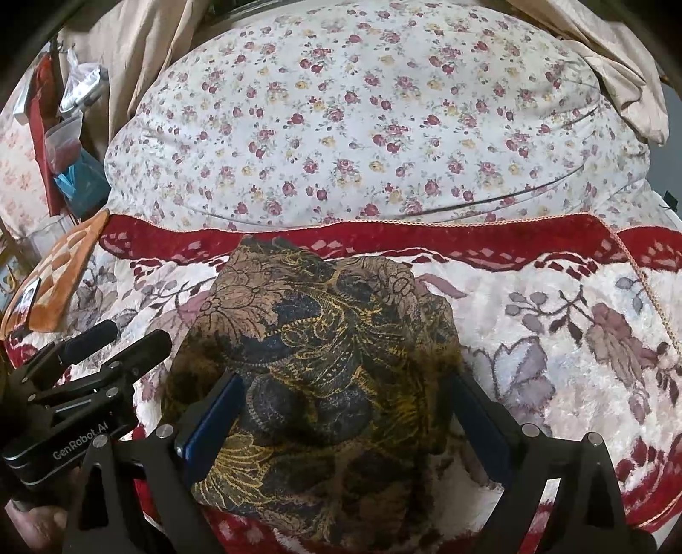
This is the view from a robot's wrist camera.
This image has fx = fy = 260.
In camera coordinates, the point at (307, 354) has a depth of 19 centimeters.
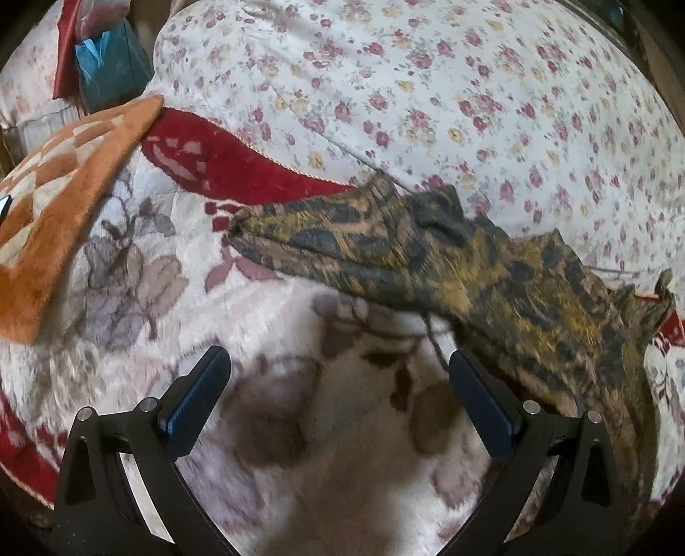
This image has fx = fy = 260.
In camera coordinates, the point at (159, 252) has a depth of 23 centimeters.
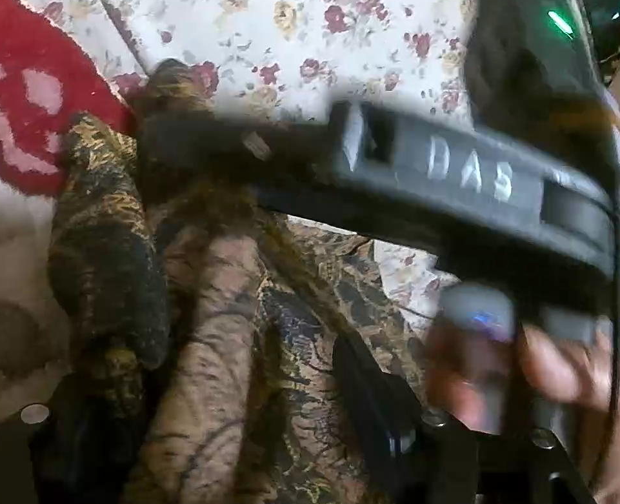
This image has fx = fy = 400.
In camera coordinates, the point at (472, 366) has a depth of 13 centimeters.
